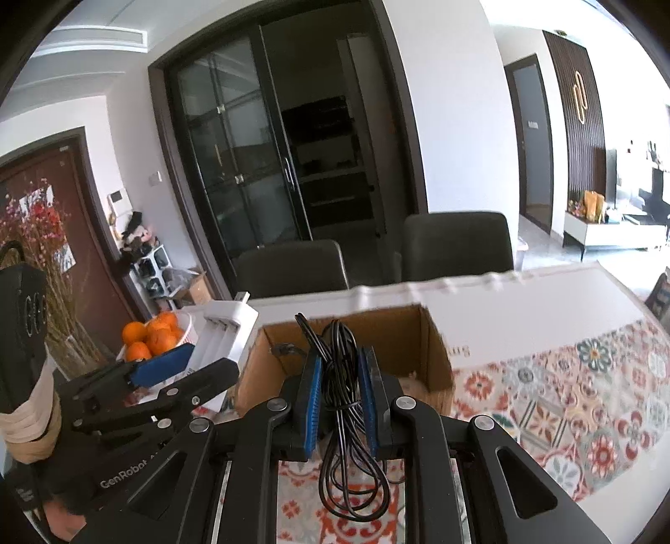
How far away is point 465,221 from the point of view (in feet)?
2.413

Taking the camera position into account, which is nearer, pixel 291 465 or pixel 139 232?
pixel 291 465

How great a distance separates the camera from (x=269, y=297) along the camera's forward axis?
2.562 feet

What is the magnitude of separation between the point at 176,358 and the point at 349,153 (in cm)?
333.5

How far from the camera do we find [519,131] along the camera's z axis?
2.380 meters

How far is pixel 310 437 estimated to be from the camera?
7.0 cm

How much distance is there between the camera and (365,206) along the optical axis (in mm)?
3174

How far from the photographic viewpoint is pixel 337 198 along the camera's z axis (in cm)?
318.1

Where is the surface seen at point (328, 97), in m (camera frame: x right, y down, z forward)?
(-0.131, -2.387, 2.591)

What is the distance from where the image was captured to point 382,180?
58.92 inches

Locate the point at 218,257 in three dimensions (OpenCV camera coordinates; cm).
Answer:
(-89.6, -22.8, 176.4)

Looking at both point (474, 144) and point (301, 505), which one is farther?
point (474, 144)

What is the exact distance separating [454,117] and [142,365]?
4.901 ft

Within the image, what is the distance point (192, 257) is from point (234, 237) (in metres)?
0.373

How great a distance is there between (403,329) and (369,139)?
1399mm

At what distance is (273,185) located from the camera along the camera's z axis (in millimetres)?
1463

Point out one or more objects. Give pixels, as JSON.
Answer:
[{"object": "cardboard box", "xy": [435, 356]}, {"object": "cable", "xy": [341, 389]}]

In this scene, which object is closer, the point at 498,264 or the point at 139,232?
the point at 498,264
